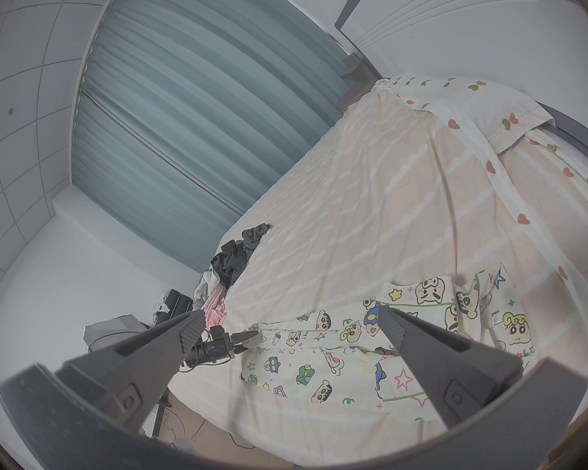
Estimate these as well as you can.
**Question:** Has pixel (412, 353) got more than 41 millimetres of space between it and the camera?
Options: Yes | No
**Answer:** Yes

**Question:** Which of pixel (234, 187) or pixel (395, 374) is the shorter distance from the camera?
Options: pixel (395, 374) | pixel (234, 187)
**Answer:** pixel (395, 374)

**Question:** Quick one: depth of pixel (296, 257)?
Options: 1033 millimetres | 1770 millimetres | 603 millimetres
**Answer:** 603 millimetres

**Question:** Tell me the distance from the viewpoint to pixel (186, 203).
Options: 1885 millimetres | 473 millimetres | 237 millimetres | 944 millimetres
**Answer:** 1885 millimetres

